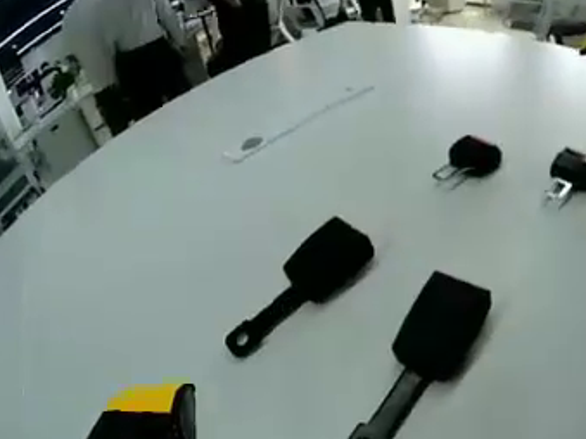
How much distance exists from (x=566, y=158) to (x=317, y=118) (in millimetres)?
376

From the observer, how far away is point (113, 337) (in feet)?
1.17

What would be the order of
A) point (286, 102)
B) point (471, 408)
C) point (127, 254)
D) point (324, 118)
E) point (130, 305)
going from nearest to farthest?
point (471, 408) < point (130, 305) < point (127, 254) < point (324, 118) < point (286, 102)

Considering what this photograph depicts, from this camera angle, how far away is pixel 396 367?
24.6cm

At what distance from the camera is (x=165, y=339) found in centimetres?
33.6

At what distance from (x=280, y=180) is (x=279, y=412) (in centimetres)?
29.1

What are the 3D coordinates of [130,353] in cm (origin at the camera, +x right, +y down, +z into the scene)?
(-17.6, 13.2, 33.5)

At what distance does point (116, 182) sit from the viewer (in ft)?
2.10

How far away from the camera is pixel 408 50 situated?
28.87 inches

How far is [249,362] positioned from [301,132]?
363 mm

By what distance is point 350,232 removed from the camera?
32.3cm

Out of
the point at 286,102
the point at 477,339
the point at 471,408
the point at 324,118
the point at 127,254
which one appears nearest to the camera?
the point at 471,408

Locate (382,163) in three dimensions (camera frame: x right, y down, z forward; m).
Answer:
(0.108, -0.069, 0.432)

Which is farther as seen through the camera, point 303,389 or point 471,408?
point 303,389

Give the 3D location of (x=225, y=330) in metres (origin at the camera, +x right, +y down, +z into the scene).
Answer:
(-0.065, 0.099, 0.321)

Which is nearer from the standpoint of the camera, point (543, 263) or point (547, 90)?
point (543, 263)

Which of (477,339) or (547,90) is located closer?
(477,339)

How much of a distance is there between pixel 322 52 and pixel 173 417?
0.91 meters

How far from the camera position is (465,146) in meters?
0.37

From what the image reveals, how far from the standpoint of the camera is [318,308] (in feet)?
1.01

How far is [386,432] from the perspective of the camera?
0.21 meters

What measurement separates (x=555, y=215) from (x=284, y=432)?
12.45 inches

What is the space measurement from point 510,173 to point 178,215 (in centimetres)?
41.9
